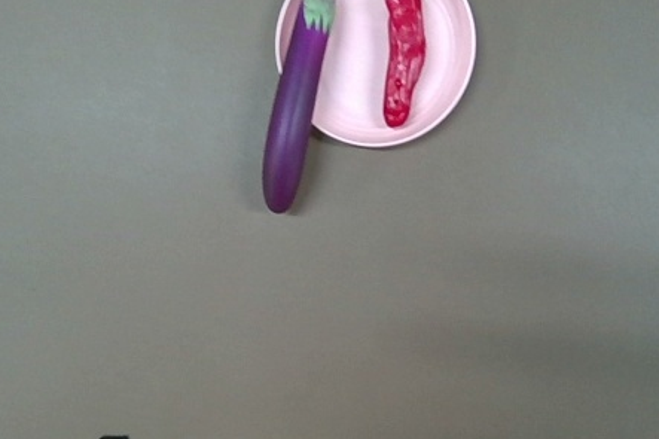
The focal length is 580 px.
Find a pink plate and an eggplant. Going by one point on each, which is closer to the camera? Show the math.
Pink plate: at (348, 115), depth ≈ 60.0 cm
Eggplant: at (295, 100), depth ≈ 54.4 cm
Depths: 54.4 < 60.0
Closer to the camera: eggplant
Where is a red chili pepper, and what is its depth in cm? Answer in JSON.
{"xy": [403, 0], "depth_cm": 55.1}
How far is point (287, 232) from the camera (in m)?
0.626
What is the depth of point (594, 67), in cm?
59.3
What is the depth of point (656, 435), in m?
0.643
